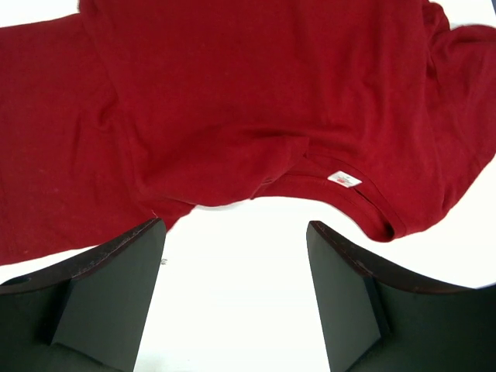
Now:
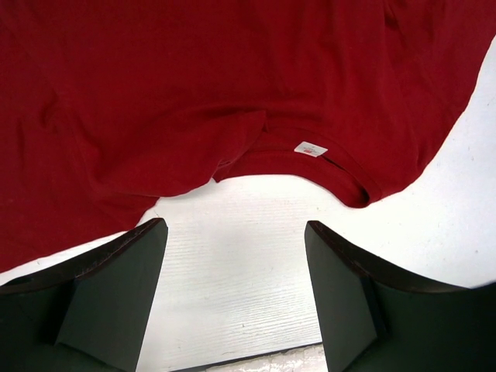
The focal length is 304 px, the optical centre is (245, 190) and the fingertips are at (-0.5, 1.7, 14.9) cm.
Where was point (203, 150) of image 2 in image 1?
[250, 166]
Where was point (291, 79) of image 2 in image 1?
[334, 112]
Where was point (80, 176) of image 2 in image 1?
[127, 175]
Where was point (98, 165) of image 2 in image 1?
[146, 167]
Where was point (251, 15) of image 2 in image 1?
[304, 49]
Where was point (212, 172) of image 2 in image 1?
[256, 188]
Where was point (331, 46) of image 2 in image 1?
[374, 87]
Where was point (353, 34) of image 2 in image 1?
[396, 78]
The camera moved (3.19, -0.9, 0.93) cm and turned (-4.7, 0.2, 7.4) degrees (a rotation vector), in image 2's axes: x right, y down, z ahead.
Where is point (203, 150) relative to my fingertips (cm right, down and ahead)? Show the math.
Same point in image 1: (250, 166)
Lens distortion: small
Without the rotation = (250, 166) rotated by (4.7, -0.2, -7.4) degrees = (244, 140)
Disparity in x = 244 - 203 = 41 px
Pixels from centre = 244 - 245 = -1 px
Depth = (focal length * move right - pixels from centre * move ahead) / disparity = (304 * 3.19 - (-1) * 0.93) / 41 = (969.76 - (-0.93)) / 41 = 970.69 / 41 = 23.7 cm
Right of the camera = (x - centre x) * depth / focal length = (203 - 245) * 23.7 / 304 = -3.3 cm
Down from the camera = (y - centre y) * depth / focal length = (150 - 190) * 23.7 / 304 = -3.1 cm
From the fingertips = (right, down, depth) - fingertips = (-3.3, -3.1, 23.7) - (-0.5, 1.7, 14.9) = (-2.8, -4.8, 8.8) cm
Would closing now pinch that exact spot? no
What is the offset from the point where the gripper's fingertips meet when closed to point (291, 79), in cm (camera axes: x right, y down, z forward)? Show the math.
Same point in image 1: (334, 112)
Lens distortion: small
Without the rotation = (334, 112) rotated by (4.7, -0.2, -7.4) degrees = (323, 74)
Disparity in x = 323 - 291 = 32 px
Pixels from centre = 323 - 245 = 78 px
Depth = (focal length * move right - pixels from centre * move ahead) / disparity = (304 * 3.19 - 78 * 0.93) / 32 = (969.76 - 72.54) / 32 = 897.22 / 32 = 28.0 cm
Right of the camera = (x - centre x) * depth / focal length = (291 - 245) * 28.0 / 304 = 4.2 cm
Down from the camera = (y - centre y) * depth / focal length = (79 - 190) * 28.0 / 304 = -10.2 cm
From the fingertips = (right, down, depth) - fingertips = (4.2, -10.2, 28.0) - (-0.5, 1.7, 14.9) = (4.7, -11.9, 13.1) cm
Would closing now pinch that exact spot? no
